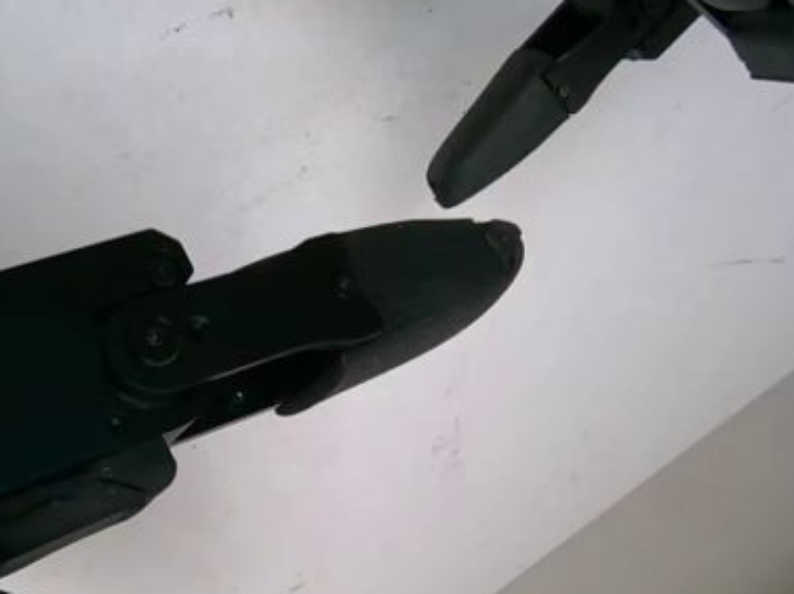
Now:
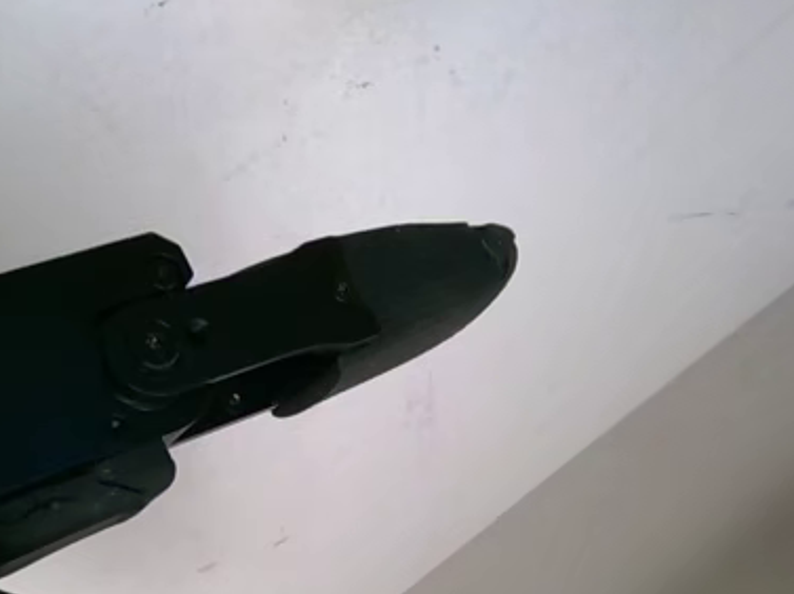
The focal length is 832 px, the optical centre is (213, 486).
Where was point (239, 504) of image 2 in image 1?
[253, 546]
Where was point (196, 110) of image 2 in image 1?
[213, 139]
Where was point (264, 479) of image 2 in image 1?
[280, 520]
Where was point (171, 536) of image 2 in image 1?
[182, 576]
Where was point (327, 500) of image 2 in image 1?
[346, 544]
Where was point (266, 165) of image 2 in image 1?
[285, 197]
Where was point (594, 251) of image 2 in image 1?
[631, 295]
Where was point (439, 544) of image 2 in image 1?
[464, 593]
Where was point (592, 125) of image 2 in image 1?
[630, 165]
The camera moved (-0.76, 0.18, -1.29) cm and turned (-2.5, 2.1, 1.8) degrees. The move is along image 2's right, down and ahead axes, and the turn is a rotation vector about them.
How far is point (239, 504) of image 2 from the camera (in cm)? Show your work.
In image 1: (253, 546)
Lens distortion: small
Without the rotation = (253, 546) rotated by (2.5, -2.1, -1.8) degrees = (224, 509)
Parallax in x = 224 - 239 = -15 px
Pixels from centre = 224 - 213 = 11 px
Depth = (focal length × move right - pixels from centre × move ahead) / parallax = (832 × (-0.76) - 11 × (-1.29)) / (-15) = (-632.32 - (-14.19)) / (-15) = -618.13 / (-15) = 41.2 cm
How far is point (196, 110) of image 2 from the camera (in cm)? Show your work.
In image 1: (213, 139)
Lens distortion: small
Without the rotation = (213, 139) rotated by (2.5, -2.1, -1.8) degrees = (170, 96)
Parallax in x = 170 - 196 = -26 px
Pixels from centre = 170 - 213 = -43 px
Depth = (focal length × move right - pixels from centre × move ahead) / parallax = (832 × (-0.76) - (-43) × (-1.29)) / (-26) = (-632.32 - 55.47) / (-26) = -687.79 / (-26) = 26.5 cm
